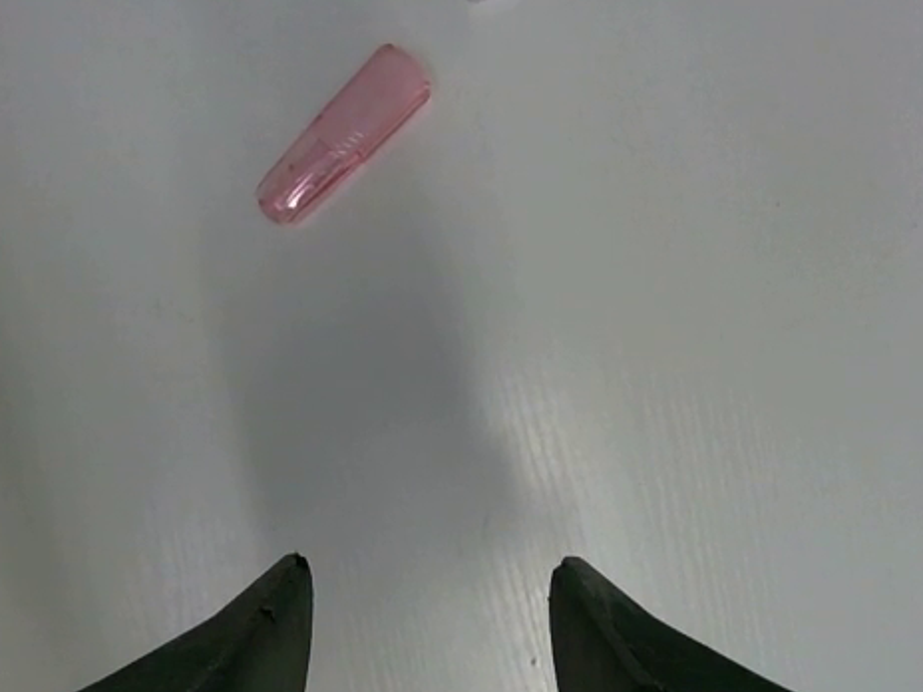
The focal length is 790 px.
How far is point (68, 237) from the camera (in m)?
0.325
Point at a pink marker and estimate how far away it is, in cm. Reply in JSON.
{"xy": [388, 88], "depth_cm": 31.1}
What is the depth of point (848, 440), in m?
0.327
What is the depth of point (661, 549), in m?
0.330
